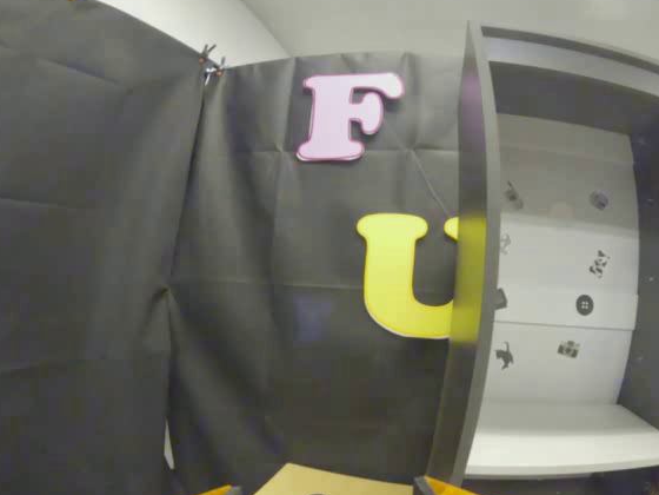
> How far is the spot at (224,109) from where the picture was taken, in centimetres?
The depth is 110.3 centimetres.
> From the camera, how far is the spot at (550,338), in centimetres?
Approximately 59.6 centimetres.
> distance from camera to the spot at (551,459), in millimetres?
Estimated at 347 millimetres.
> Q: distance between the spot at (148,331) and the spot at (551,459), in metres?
Just about 0.961 metres.
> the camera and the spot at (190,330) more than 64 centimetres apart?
Yes.
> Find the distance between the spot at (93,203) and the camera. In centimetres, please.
Its depth is about 79.8 centimetres.
